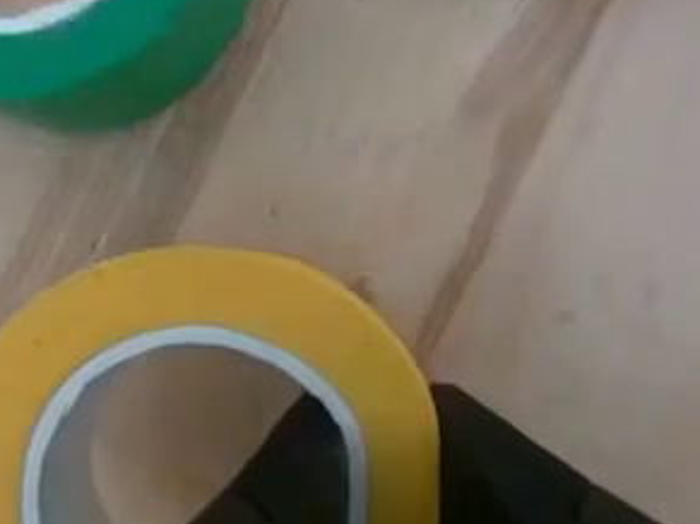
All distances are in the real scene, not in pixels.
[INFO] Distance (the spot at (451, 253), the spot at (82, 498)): 6.7 cm
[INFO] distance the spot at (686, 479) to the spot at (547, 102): 6.3 cm
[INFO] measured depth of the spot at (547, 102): 12.7 cm
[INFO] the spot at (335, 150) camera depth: 12.9 cm
